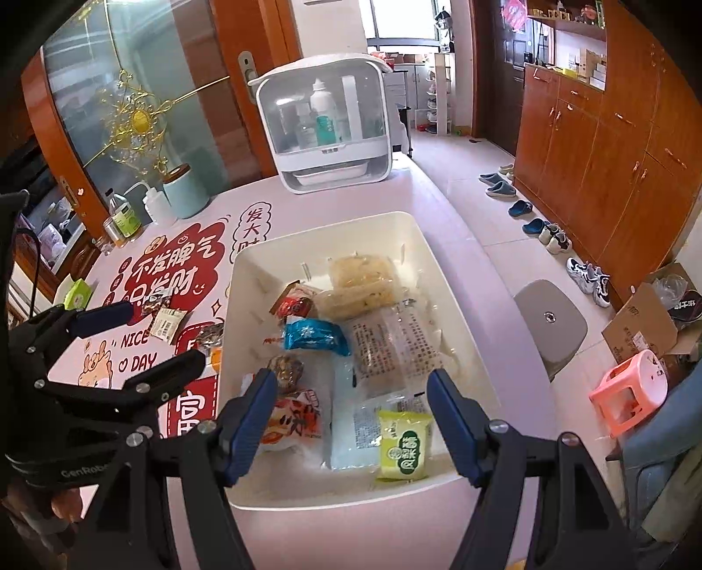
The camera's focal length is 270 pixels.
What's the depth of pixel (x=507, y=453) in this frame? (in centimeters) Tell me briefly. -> The range from the camera to pixel (x=507, y=453) is 5.9 centimeters.
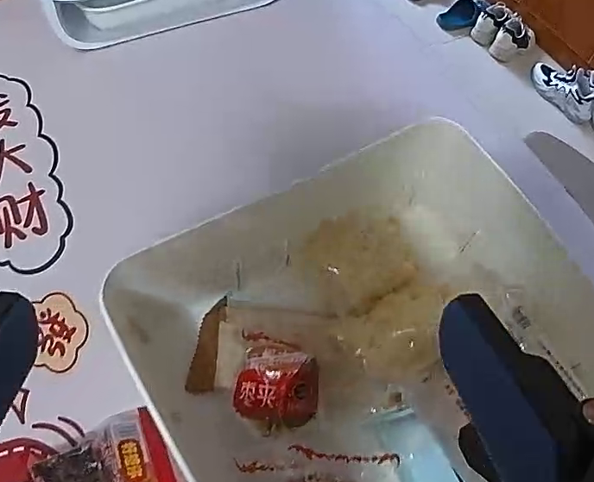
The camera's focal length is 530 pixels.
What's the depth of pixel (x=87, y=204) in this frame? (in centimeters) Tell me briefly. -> The range from the camera to pixel (x=87, y=204) is 36.9 centimeters.
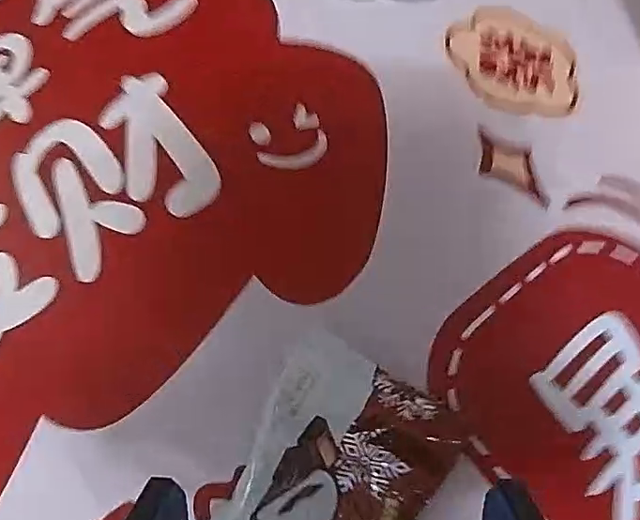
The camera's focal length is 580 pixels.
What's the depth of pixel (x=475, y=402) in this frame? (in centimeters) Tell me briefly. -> The range from the camera to pixel (x=475, y=402) is 15.4 centimeters.
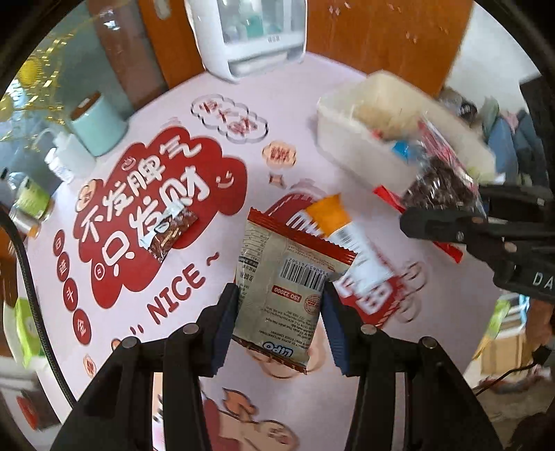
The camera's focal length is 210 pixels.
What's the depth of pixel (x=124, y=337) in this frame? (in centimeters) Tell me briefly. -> The range from the camera to pixel (x=124, y=337) is 21.2 centimeters.
